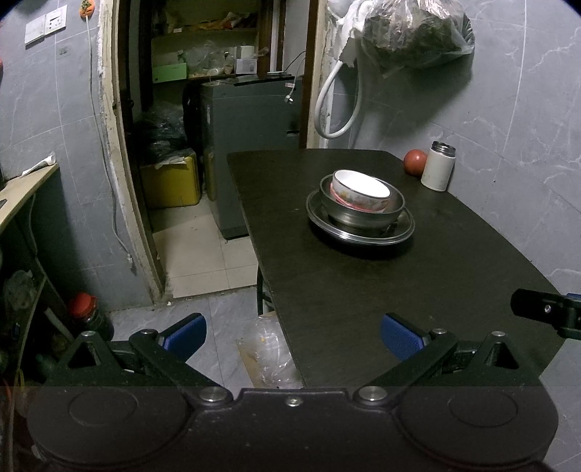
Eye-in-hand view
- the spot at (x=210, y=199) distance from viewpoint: 1.68 m.
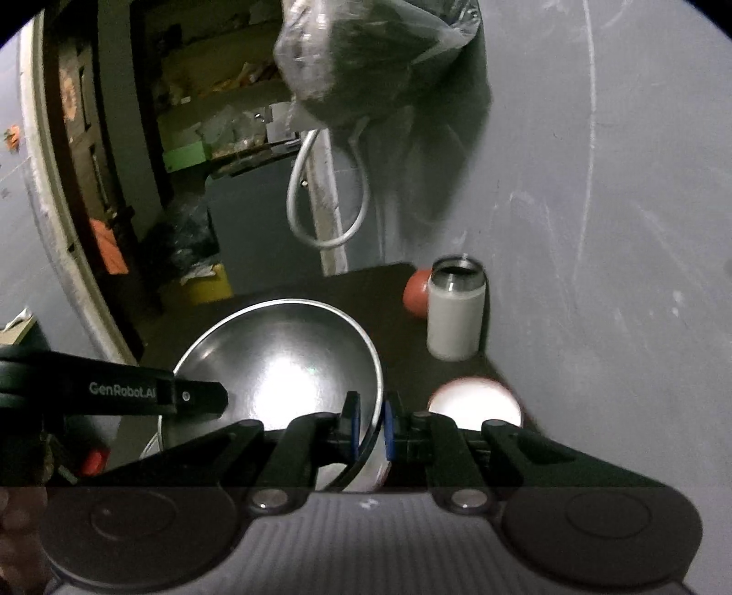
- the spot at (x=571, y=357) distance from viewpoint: 0.24 m.
